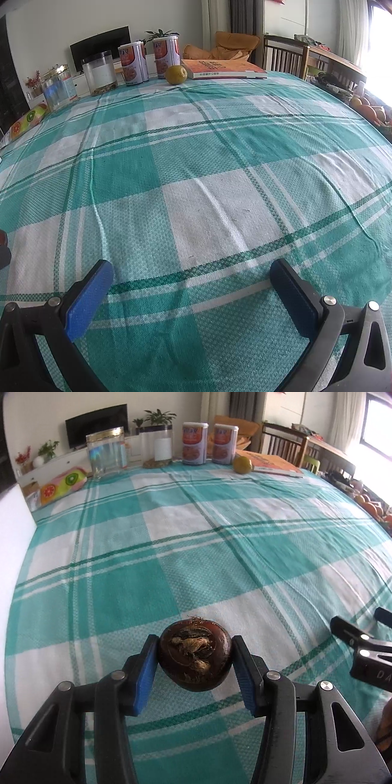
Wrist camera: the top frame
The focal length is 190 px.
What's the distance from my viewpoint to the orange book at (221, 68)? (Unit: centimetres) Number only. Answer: 38.6
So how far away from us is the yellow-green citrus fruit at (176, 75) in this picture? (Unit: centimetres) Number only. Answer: 34.2
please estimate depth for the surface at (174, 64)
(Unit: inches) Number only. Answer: 15.3
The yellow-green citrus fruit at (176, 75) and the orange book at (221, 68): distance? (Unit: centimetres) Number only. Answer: 12.7
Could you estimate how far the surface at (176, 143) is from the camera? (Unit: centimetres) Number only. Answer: 20.2
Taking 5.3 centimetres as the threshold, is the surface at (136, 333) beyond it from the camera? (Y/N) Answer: Y
